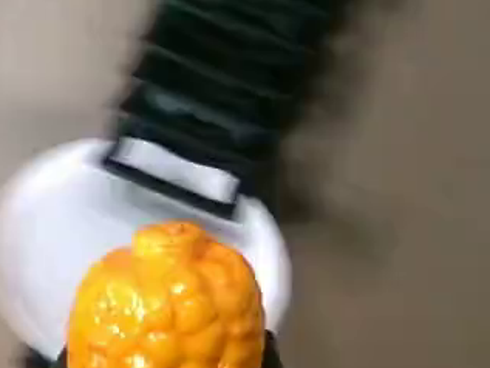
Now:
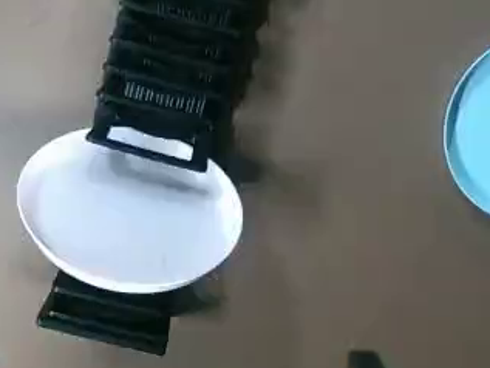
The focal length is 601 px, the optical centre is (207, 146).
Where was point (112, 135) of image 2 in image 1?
[126, 155]
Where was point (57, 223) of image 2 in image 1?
[45, 274]
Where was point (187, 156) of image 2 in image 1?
[215, 194]
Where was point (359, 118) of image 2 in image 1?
[448, 165]
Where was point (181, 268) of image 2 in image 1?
hidden
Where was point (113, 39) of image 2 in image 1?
[142, 41]
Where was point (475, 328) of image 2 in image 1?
out of view
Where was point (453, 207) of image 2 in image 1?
out of view
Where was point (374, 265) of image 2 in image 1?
[436, 340]
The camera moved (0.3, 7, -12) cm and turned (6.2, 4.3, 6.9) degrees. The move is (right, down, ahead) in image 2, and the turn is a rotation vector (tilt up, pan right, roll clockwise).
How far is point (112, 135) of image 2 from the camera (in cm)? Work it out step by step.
In image 1: (126, 155)
Lens distortion: small
Corrected for the turn = (126, 155) rotated by (-6.2, -4.3, -6.9) degrees = (84, 234)
Disparity in y = 234 - 135 = 99 px
Pixels from centre = 234 - 146 = 88 px
Depth = (focal length · move down - pixels from centre · move ahead) / disparity = (601 · 7 - 88 · (-12)) / 99 = (4207 - (-1056)) / 99 = 5263 / 99 = 53.2 cm
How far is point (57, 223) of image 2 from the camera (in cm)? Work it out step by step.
In image 1: (45, 274)
Lens distortion: small
Corrected for the turn = (45, 274) rotated by (-6.2, -4.3, -6.9) degrees = (11, 370)
Disparity in y = 370 - 223 = 147 px
Pixels from centre = 370 - 146 = 224 px
Depth = (focal length · move down - pixels from centre · move ahead) / disparity = (601 · 7 - 224 · (-12)) / 147 = (4207 - (-2688)) / 147 = 6895 / 147 = 46.9 cm
